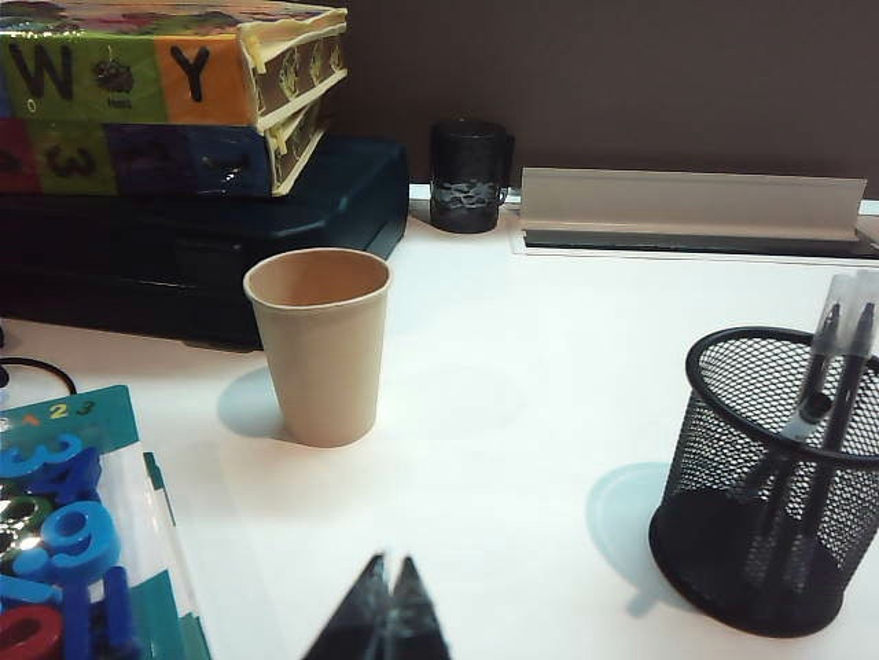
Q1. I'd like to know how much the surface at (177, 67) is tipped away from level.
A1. 87°

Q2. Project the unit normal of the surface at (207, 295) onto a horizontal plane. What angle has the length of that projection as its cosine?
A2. 0°

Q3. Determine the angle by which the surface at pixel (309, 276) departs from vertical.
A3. 9°

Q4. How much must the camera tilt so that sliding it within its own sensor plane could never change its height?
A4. 61°

